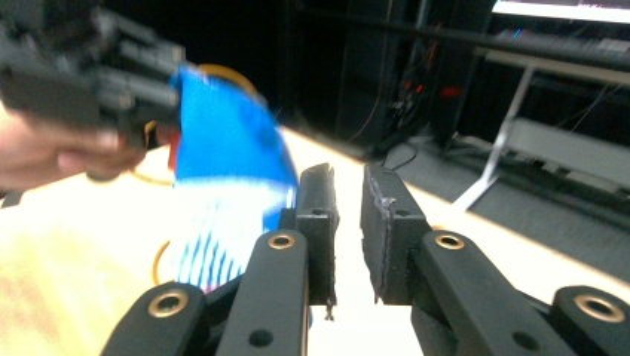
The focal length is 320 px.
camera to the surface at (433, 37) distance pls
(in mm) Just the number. 1094
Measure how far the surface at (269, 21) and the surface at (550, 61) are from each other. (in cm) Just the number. 113.7
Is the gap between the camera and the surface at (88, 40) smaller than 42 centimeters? yep
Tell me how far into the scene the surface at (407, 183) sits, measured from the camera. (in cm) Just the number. 174.7
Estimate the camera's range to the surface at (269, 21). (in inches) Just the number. 59.4
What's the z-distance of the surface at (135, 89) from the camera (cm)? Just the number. 16.2
